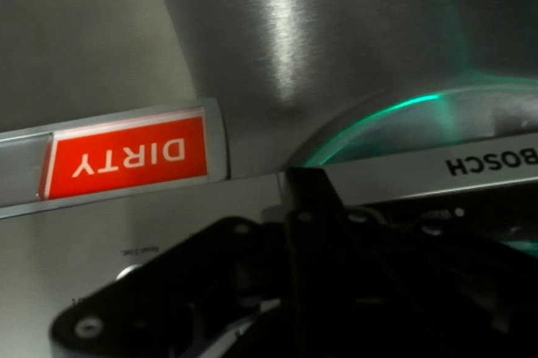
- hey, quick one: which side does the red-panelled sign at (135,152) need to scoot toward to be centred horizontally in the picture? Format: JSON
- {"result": "right"}
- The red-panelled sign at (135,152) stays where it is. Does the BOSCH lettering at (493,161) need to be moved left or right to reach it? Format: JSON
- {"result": "left"}
